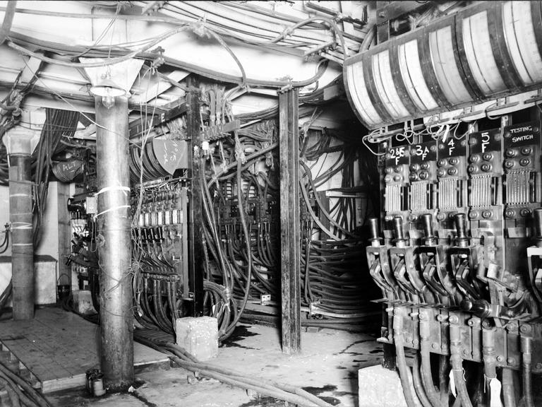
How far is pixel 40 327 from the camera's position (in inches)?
243

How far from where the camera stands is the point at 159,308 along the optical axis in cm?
540

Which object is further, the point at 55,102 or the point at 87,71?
the point at 55,102

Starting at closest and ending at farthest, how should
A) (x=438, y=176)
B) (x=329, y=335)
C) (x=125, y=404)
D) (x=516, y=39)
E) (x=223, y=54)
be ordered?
1. (x=516, y=39)
2. (x=438, y=176)
3. (x=125, y=404)
4. (x=223, y=54)
5. (x=329, y=335)

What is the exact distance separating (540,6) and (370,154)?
15.3 feet

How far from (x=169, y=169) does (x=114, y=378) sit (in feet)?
7.04

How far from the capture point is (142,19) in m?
3.14

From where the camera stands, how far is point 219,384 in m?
3.81

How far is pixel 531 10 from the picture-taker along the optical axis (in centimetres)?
223

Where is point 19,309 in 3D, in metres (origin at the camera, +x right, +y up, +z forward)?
(-3.82, -1.60, 6.85)

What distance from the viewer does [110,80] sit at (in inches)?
142

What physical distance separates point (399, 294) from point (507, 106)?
1.33 meters

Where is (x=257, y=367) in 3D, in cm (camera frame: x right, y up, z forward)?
(-13, -154, 423)

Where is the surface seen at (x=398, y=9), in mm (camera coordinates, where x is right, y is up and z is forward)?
(851, 1294, 3004)

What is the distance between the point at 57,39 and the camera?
12.9 feet

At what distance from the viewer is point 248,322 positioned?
6.31 metres

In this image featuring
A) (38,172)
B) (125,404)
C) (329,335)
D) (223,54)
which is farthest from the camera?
(38,172)

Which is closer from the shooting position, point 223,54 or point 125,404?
point 125,404

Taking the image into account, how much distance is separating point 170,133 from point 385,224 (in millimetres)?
3339

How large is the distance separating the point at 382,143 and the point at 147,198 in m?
3.72

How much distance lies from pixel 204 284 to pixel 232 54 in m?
2.66

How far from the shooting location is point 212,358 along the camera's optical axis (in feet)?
14.8

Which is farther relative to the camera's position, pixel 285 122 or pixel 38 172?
pixel 38 172
